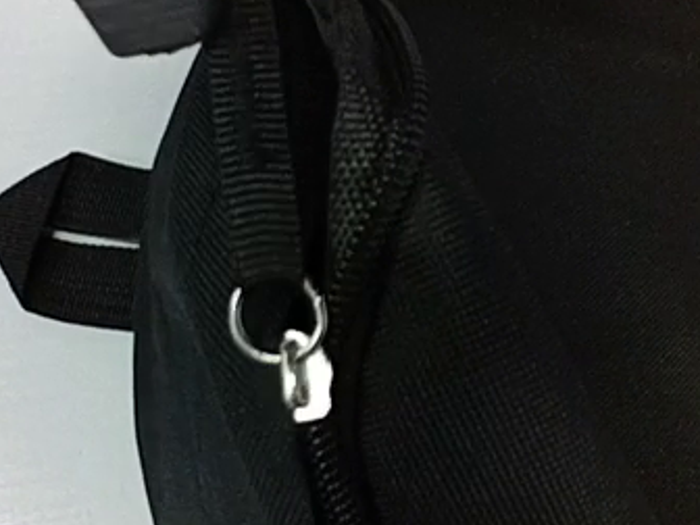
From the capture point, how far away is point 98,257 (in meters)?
0.217

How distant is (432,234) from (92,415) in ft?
0.462

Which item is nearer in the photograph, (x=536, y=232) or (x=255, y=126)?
(x=255, y=126)

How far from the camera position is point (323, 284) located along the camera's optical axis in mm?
96

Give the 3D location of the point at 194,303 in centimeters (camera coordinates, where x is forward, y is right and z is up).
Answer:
(10.4, -2.3, -0.6)

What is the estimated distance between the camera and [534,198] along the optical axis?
163mm

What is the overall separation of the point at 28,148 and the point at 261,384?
0.543ft

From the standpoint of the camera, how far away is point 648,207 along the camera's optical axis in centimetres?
17.3

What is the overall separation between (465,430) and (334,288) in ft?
0.089

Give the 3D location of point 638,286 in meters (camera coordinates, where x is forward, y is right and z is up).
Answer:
(0.163, 0.069, -0.005)

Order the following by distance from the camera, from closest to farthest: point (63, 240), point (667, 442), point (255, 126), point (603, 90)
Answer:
point (255, 126)
point (667, 442)
point (603, 90)
point (63, 240)

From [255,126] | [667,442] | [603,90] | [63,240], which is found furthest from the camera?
[63,240]

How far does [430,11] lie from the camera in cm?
17.2

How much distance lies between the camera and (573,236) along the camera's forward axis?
16.3 cm

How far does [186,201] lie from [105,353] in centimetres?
11.9

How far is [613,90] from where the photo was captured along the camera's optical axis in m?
0.185

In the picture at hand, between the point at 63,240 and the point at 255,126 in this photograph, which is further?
the point at 63,240

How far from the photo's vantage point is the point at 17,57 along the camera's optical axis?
23.1 cm

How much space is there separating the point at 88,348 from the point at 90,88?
9.3 centimetres

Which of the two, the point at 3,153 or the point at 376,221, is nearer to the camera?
the point at 376,221

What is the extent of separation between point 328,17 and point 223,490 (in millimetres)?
78

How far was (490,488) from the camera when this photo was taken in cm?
9.6

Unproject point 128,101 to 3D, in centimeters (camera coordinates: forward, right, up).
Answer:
(24.0, -7.8, 5.7)
